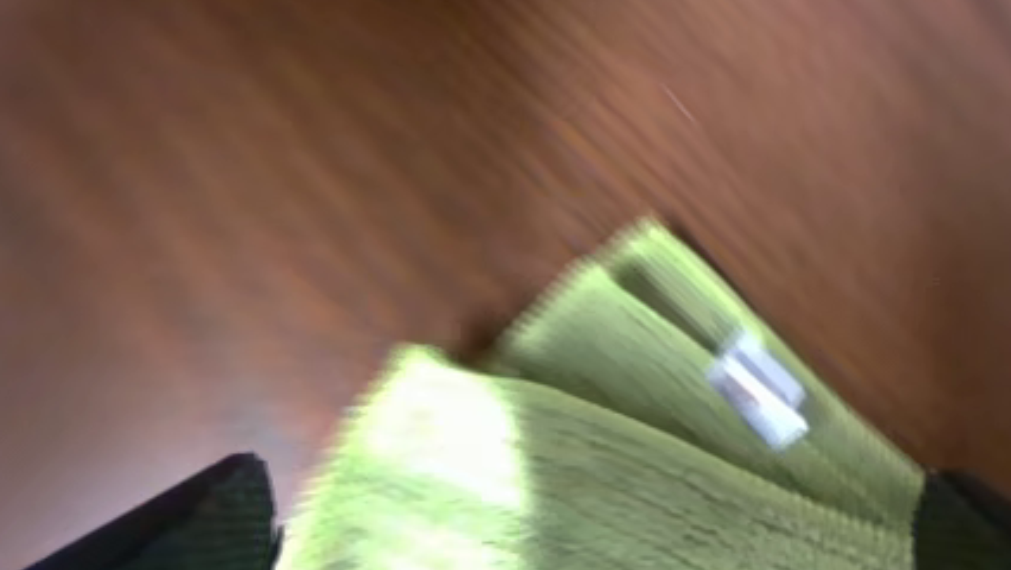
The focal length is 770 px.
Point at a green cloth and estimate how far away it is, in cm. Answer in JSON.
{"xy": [556, 521], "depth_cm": 15.7}
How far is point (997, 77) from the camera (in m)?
0.213
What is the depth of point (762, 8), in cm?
21.1
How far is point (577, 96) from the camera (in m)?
0.199
